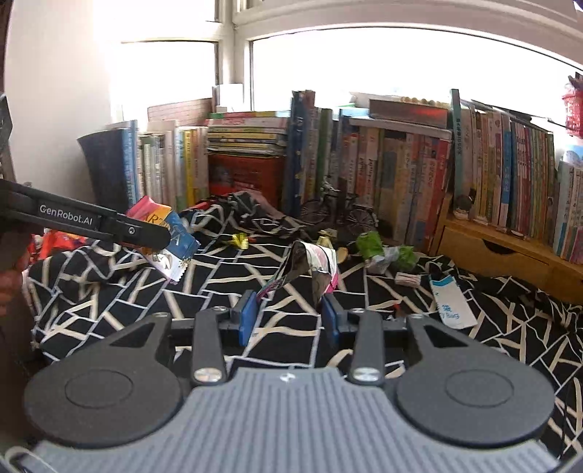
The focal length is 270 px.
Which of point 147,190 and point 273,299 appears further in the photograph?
point 147,190

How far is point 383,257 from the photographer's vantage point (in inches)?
16.73

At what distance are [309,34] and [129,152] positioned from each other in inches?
26.03

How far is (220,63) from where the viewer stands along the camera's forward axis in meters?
0.798

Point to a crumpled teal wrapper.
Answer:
[310, 266]

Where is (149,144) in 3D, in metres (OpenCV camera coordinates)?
(-0.306, -0.195, 0.519)

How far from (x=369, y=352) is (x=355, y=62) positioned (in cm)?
83.7

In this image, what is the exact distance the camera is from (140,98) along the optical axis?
2.107 feet

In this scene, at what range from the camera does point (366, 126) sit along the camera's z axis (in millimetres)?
483

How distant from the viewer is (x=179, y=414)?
0.042m

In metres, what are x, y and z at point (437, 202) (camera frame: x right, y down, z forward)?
(0.268, -0.055, 0.436)

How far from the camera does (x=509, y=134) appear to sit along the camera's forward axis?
1.133 ft

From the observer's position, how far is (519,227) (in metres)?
0.387

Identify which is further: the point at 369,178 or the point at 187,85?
the point at 187,85

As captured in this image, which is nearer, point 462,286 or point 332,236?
point 462,286

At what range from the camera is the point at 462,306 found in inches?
13.57

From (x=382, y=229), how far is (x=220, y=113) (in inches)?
20.02

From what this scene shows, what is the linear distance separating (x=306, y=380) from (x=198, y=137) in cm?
68.3
